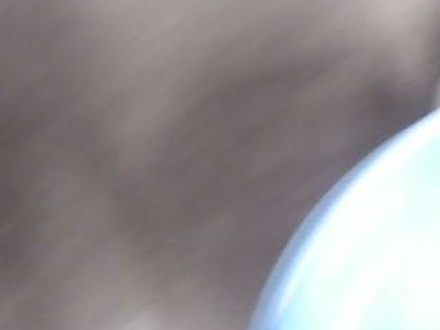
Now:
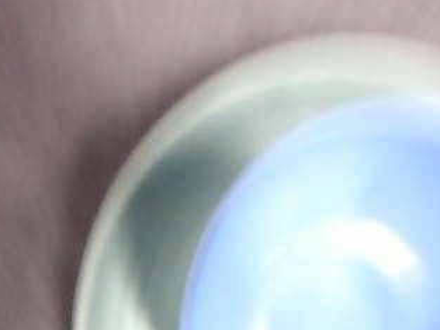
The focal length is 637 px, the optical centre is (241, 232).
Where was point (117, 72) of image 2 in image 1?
out of view
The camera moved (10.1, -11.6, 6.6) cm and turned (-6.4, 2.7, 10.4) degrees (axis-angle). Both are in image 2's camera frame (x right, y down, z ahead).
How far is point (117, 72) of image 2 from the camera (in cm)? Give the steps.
In image 1: out of view, so can't triangulate
Depth by eye ≈ 23.4 cm
